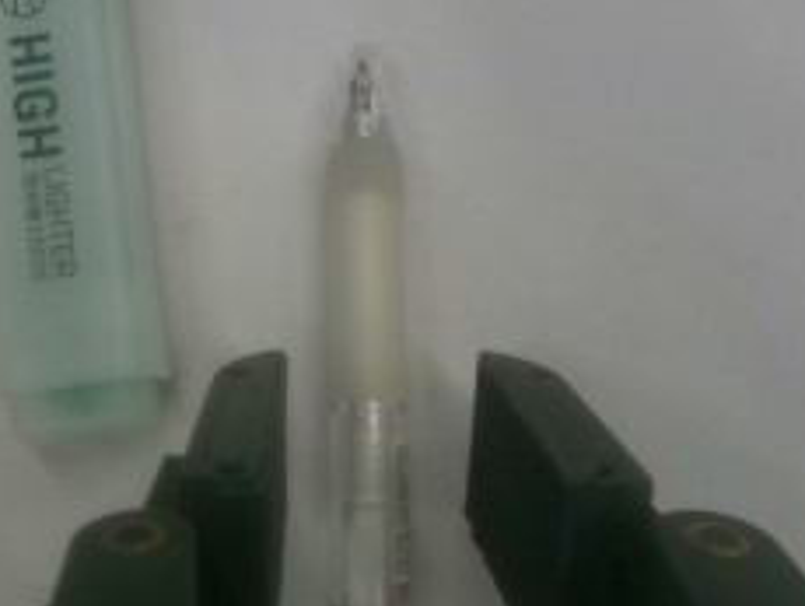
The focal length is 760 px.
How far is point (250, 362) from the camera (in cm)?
10.8
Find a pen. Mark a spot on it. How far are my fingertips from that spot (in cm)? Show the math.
Where the fingertips would meet: at (370, 419), depth ≈ 11.2 cm
Pen: at (365, 450), depth ≈ 10.9 cm
Ahead = object depth − fingertip depth = 10.9 − 11.2 = -0.3 cm
Right of the fingertips ≈ -0.1 cm
Down from the fingertips ≈ 0.4 cm
Straight-line distance = √(ahead² + right² + down²) = √((-0.3)² + (-0.1)² + 0.4²) = 0.5 cm
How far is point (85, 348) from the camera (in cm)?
10.3
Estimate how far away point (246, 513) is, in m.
0.07
